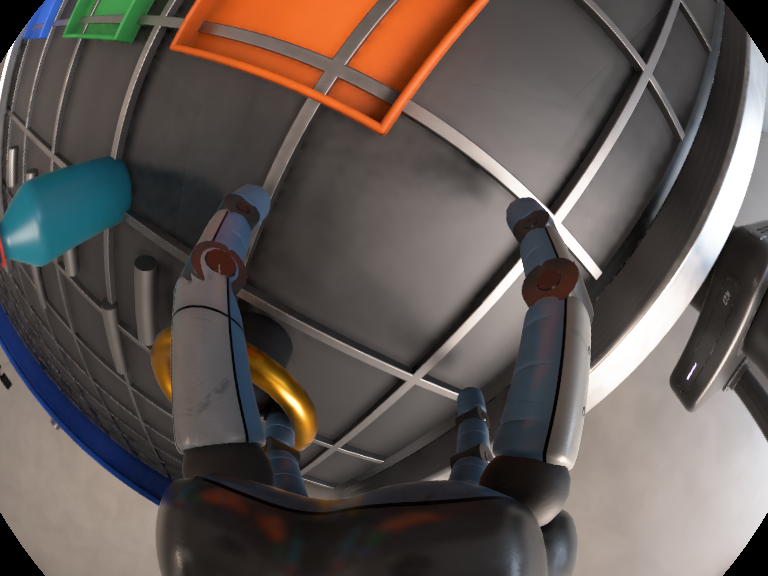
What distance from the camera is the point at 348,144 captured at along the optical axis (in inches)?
4.75

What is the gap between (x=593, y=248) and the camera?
14.1 cm

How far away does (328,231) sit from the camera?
0.144m

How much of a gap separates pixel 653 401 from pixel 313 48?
196.3cm

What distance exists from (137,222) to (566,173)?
28.2 cm

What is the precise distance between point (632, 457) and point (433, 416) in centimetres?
173.1

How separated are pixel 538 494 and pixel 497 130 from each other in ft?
0.480

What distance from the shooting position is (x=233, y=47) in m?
0.085

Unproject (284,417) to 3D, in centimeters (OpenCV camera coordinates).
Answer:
(-5.7, 7.4, 13.3)

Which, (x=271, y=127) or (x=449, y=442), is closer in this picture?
(x=271, y=127)

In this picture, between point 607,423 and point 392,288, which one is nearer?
point 392,288

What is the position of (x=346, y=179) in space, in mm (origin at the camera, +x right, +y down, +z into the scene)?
(-19, -56, 130)

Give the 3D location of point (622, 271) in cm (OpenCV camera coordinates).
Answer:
(17.3, -1.2, 14.0)

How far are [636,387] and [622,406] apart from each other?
148 mm

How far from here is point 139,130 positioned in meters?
0.106

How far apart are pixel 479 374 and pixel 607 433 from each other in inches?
70.57

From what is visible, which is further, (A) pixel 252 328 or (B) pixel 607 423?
(B) pixel 607 423

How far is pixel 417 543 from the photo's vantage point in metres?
0.018

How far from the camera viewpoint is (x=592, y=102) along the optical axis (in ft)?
0.314

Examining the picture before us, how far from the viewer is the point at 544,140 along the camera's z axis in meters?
0.113

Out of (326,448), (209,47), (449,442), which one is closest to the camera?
(209,47)

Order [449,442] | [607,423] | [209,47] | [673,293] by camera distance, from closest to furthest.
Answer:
[209,47] → [673,293] → [449,442] → [607,423]

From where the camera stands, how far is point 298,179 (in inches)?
5.10
